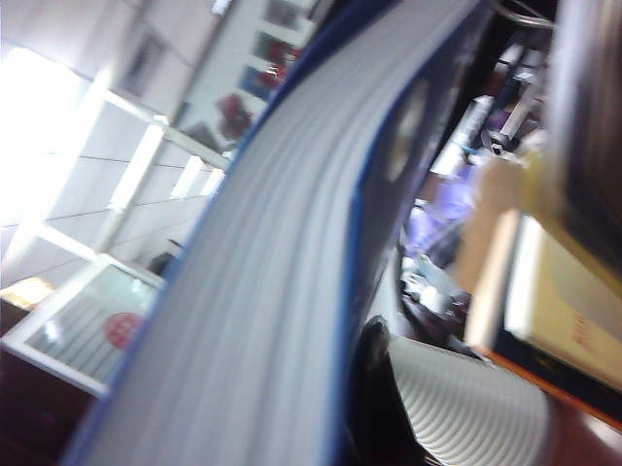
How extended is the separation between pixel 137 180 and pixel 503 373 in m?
2.545

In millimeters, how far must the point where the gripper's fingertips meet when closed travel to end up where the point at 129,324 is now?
2516

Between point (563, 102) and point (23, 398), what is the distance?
2.510 meters

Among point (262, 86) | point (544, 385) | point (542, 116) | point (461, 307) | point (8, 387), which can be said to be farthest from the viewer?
point (262, 86)

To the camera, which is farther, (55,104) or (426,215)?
(55,104)

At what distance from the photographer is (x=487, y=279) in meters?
0.386

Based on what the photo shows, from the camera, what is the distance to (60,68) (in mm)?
2617

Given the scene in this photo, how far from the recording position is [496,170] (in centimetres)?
45.9

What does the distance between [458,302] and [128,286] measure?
2371 mm

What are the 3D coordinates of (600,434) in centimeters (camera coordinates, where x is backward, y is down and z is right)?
(-47.6, 21.9, 30.6)

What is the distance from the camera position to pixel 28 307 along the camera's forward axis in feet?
7.746

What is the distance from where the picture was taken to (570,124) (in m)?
0.184

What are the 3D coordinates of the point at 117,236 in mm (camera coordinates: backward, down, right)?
(-2786, 30, -1252)

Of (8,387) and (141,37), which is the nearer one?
(8,387)

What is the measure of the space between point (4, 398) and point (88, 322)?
1.579 feet

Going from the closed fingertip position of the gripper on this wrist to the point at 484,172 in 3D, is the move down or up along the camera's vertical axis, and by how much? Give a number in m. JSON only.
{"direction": "up", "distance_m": 0.098}

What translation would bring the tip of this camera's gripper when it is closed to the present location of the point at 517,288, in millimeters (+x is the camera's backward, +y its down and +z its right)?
(-260, 9, 170)

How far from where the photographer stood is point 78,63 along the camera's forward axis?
9.016 ft

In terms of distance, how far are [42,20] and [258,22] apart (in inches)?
44.95

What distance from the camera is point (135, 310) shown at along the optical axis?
2.469 m

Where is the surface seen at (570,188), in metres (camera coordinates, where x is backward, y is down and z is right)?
(-0.181, -0.017, 0.104)

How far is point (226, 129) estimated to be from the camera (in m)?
2.686

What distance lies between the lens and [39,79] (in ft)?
8.210

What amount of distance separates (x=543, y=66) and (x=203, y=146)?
2.075m

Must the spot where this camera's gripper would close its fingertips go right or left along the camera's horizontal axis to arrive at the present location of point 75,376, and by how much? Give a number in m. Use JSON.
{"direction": "left", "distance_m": 1.068}

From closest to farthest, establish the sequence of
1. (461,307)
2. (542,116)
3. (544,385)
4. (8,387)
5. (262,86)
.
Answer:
(544,385) → (461,307) → (542,116) → (8,387) → (262,86)

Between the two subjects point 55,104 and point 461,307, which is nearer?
point 461,307
